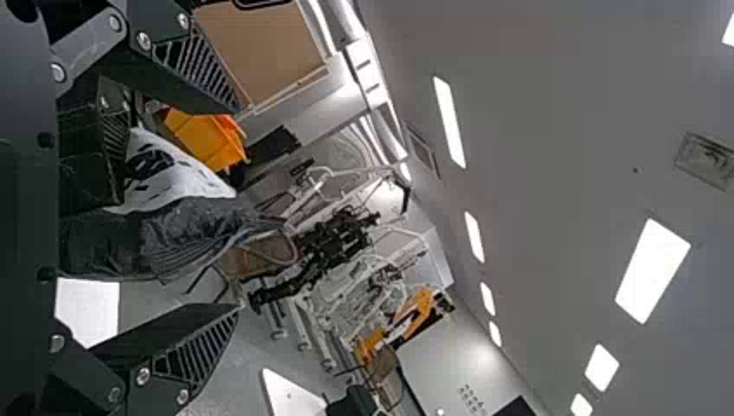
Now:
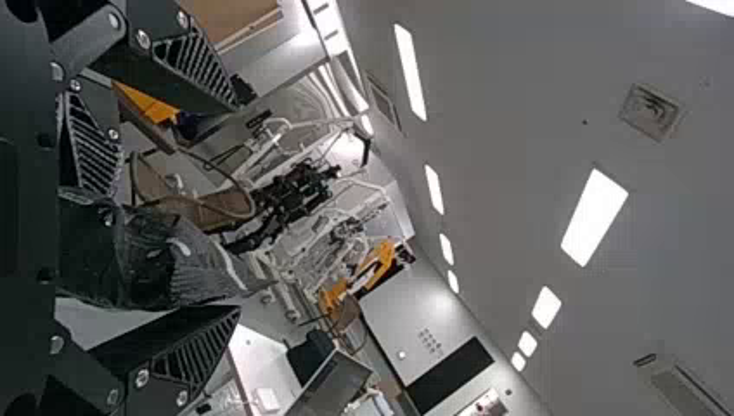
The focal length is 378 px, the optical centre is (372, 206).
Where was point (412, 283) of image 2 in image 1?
[452, 334]
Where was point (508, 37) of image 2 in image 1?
[548, 87]
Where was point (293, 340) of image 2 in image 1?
[331, 394]
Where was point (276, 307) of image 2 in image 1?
[312, 355]
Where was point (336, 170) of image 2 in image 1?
[376, 217]
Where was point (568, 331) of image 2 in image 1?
[629, 397]
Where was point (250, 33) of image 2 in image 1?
[297, 89]
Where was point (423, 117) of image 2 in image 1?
[462, 165]
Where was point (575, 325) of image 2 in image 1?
[637, 390]
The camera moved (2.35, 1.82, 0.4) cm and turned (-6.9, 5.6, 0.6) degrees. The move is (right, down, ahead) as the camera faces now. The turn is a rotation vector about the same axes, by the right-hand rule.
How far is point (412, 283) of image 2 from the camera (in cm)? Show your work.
Match in image 1: (452, 334)
Lens distortion: small
Without the rotation = (452, 334) rotated by (6.9, -5.6, -0.6) degrees = (413, 283)
Disparity in x = 413 - 412 = 1 px, too small to triangulate
Depth by eye ≈ 810.4 cm
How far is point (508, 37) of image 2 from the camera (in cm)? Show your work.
Match in image 1: (548, 87)
Lens distortion: small
Without the rotation = (548, 87) rotated by (6.9, -5.6, -0.6) degrees = (510, 39)
Disparity in x = 510 - 508 = 2 px, too small to triangulate
Depth by eye ≈ 254.2 cm
